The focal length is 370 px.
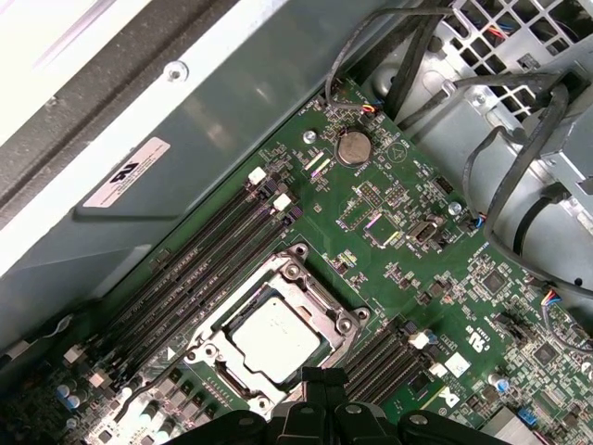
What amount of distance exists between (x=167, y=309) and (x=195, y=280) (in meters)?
0.025

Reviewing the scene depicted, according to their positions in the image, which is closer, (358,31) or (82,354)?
(358,31)

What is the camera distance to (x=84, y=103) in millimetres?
74

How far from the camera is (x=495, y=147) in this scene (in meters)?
0.241

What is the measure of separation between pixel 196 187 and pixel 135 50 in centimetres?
12.5

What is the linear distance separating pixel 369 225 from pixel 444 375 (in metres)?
0.107

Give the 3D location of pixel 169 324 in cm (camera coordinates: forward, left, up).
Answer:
(22.4, 7.8, -6.0)

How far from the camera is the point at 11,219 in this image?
75mm

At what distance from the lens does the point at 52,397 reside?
224 millimetres

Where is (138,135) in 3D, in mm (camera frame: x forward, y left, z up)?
(76, 33, 19)

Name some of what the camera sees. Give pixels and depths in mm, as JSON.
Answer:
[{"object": "chip", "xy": [274, 338], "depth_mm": 220}]

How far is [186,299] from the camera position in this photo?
224 mm

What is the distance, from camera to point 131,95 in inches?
2.95

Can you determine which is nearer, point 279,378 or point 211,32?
point 211,32

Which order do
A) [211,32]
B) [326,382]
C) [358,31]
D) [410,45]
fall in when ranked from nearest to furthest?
[211,32], [326,382], [358,31], [410,45]

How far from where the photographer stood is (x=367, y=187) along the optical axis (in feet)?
0.742

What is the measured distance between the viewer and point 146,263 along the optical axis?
0.733 ft

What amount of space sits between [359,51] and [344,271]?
0.135m
